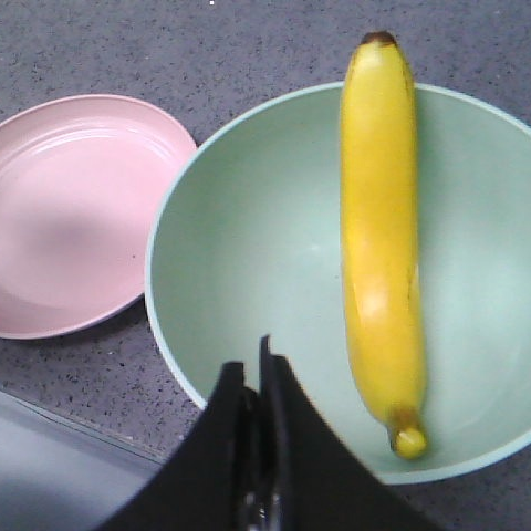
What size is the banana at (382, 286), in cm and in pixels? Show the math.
Physical span ≈ 18.3 cm
Endpoints: (372, 33), (388, 429)
Apparent span = sqrt((388 - 372)^2 + (429 - 33)^2) = 396 px
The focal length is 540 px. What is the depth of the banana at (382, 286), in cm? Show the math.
Distance from the camera = focal length * physical span / apparent span = 540 * 18.3 / 396 = 25.0 cm
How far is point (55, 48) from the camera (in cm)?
49.5
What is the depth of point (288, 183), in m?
0.320
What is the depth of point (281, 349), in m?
0.302
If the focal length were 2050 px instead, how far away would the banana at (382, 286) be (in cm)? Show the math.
Distance from the camera = focal length * physical span / apparent span = 2050 * 18.3 / 396 = 94.7 cm
